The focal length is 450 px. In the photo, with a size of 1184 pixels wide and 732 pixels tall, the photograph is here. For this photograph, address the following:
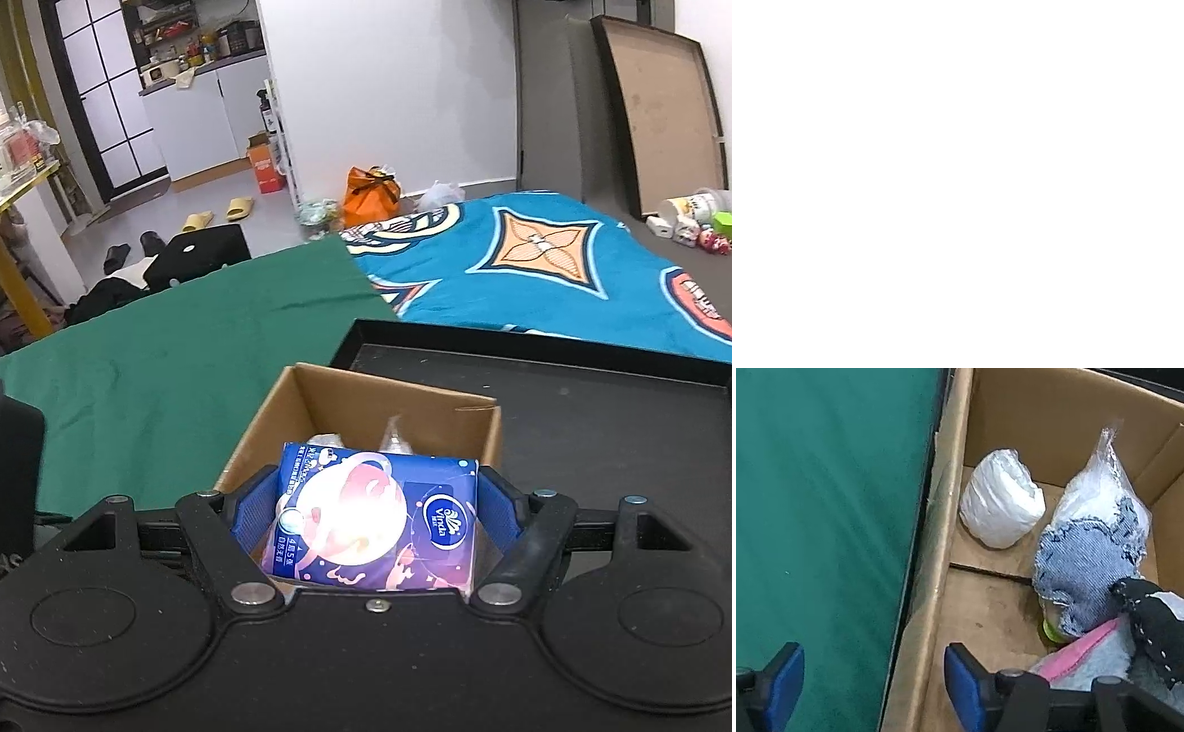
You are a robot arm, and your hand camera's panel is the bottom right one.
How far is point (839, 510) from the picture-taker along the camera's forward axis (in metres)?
0.249

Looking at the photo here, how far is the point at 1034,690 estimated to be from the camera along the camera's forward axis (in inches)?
3.71

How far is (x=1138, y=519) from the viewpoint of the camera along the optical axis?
0.660 ft

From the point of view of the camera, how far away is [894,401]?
0.946 feet

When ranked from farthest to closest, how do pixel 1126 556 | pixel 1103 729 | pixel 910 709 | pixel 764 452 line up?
pixel 764 452, pixel 1126 556, pixel 910 709, pixel 1103 729

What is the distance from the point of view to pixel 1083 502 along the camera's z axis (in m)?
0.203

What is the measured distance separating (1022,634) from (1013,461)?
0.278ft

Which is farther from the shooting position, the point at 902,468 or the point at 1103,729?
the point at 902,468

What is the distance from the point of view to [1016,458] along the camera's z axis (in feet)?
0.711

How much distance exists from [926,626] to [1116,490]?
0.395 ft

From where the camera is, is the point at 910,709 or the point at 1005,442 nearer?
the point at 910,709

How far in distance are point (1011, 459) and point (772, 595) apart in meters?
0.143

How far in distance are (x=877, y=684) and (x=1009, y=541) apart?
0.096 metres

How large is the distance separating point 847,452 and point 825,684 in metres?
0.141

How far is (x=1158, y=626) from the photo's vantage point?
14.4 cm

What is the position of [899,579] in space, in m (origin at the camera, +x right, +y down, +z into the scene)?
(-0.032, 0.016, 0.236)

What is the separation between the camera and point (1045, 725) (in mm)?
79

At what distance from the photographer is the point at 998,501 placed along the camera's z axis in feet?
0.675

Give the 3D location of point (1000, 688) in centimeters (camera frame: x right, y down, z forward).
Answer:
(1.0, 3.2, 10.1)

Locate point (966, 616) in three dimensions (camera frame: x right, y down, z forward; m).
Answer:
(0.004, 0.033, 0.219)

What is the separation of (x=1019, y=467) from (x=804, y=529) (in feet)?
0.406

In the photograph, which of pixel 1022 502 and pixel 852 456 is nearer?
pixel 1022 502

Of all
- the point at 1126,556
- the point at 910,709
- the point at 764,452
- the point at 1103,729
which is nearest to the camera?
the point at 1103,729
